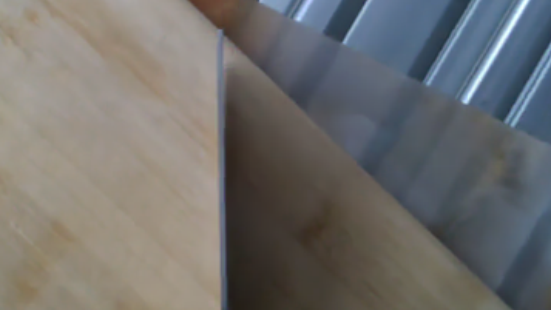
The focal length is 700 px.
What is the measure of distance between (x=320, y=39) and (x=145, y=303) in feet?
0.431

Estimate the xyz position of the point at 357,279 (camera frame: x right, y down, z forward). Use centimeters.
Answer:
(3.3, 5.0, 28.4)

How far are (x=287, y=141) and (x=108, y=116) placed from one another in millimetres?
72

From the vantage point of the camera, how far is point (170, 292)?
0.276 metres

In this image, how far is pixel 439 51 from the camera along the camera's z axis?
0.996 ft

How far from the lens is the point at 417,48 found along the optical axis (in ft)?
0.993

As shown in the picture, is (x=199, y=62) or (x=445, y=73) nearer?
(x=199, y=62)

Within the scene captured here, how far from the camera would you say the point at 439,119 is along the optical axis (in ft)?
0.994

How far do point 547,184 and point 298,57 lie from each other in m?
0.120

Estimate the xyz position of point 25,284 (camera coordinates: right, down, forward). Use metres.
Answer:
(-0.099, 0.051, 0.271)

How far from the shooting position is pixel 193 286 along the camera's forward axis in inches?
10.91

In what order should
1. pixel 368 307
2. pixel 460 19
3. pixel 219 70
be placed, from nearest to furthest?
pixel 219 70 < pixel 368 307 < pixel 460 19

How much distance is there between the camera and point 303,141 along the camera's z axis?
28.1 cm

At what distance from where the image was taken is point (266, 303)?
0.919 ft

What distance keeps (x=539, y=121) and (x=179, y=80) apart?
0.156 meters

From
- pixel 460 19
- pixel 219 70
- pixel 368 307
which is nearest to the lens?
pixel 219 70

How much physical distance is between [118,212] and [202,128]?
0.047 m

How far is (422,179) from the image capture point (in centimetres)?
30.2

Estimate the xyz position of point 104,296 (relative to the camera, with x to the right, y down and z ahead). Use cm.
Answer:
(-6.8, 5.6, 27.4)

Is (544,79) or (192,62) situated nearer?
(192,62)

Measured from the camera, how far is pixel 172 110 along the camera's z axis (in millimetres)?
275

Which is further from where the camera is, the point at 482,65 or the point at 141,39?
the point at 482,65

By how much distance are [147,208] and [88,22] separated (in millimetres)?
77
